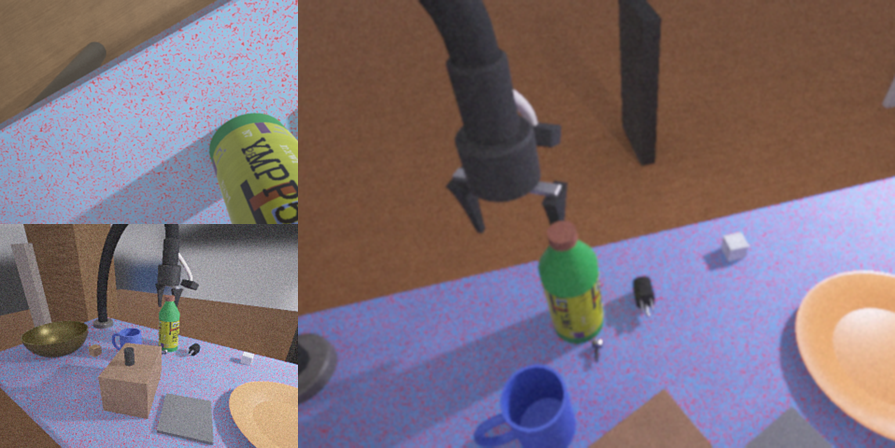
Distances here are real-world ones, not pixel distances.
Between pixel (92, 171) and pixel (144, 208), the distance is 6.7 centimetres.
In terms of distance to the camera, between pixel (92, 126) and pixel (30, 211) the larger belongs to pixel (30, 211).
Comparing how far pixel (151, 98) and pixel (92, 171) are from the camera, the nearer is pixel (151, 98).
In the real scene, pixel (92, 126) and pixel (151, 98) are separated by 5.5 centimetres, point to point.
